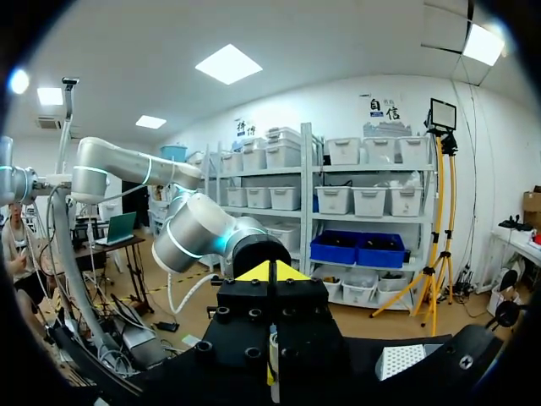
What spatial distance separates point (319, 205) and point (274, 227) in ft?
1.995

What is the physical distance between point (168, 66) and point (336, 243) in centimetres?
282.2

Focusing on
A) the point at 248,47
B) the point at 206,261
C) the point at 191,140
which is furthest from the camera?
the point at 191,140

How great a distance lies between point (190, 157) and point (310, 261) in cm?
239.1

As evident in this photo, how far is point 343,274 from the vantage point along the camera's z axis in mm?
1631

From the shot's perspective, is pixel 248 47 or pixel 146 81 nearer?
pixel 248 47

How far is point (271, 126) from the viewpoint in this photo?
7.845ft

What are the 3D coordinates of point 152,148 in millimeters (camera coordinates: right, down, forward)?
(-3915, -1567, 4619)

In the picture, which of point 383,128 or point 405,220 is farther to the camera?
point 383,128

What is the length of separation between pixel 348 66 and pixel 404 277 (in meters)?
2.445

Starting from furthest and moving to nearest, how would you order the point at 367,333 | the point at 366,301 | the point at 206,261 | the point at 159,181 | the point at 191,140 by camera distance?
the point at 191,140, the point at 206,261, the point at 366,301, the point at 367,333, the point at 159,181

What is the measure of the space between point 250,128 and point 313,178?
58.84 inches

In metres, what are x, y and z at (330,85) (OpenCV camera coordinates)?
(0.729, -1.452, 1.921)

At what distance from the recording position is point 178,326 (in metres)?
1.090

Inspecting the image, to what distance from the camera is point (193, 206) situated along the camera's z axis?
30.2cm

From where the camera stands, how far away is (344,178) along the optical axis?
1.813 meters

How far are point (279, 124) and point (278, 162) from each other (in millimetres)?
863

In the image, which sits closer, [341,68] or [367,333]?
[367,333]

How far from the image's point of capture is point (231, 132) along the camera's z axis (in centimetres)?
280.0

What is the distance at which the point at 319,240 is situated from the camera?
167.3 cm

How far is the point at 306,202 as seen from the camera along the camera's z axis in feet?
5.233

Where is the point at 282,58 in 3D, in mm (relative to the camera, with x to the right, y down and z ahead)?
(96, -1563, 1571)

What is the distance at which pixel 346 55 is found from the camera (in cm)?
136.9
